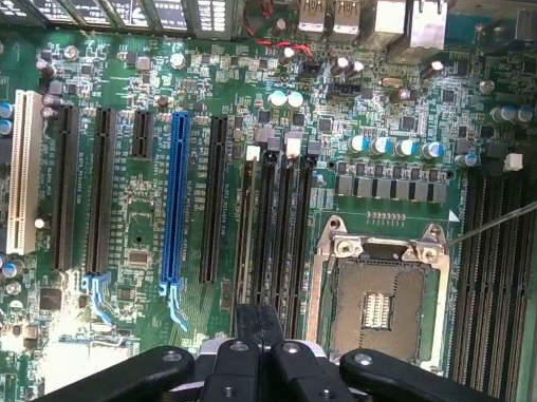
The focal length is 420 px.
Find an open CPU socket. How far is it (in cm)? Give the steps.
Pixel: (380, 303)
Edge pixels: (314, 284), (445, 298)
Size in pixels = √((445 − 314)² + (298 − 284)²) = 132 px
Actual size ≈ 7.5 cm
Depth = focal length × actual size / size in pixels = 420 × 7.5 / 132 = 23.9 cm
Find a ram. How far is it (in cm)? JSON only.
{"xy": [244, 230], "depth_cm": 22.8}
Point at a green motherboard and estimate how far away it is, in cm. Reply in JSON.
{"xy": [126, 250], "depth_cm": 22.9}
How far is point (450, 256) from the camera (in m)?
0.23
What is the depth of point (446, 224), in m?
0.23
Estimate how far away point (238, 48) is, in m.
0.23
